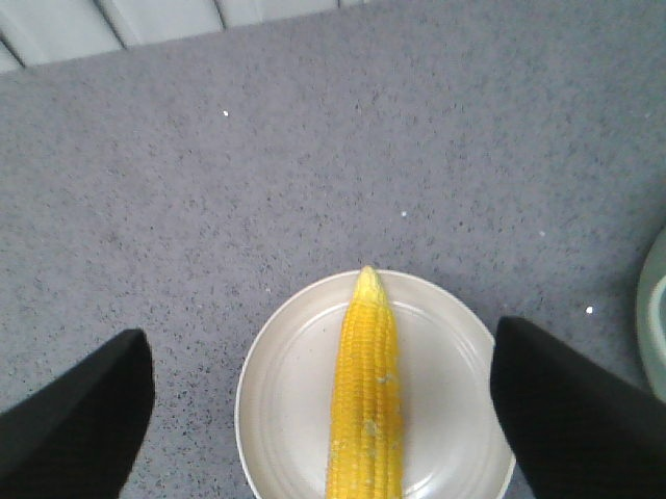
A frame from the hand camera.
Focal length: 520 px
Seen from the hand camera, aiming at the white plate located at (459, 457) calls for a shift down.
Relative to the gripper, the corn located at (366, 421) is on the right.
Aiming the end effector at the corn located at (366, 421) requires, in the camera image, a move down.
The left/right displacement of the white plate located at (459, 457) relative to the tool tip is 9.6 centimetres right.
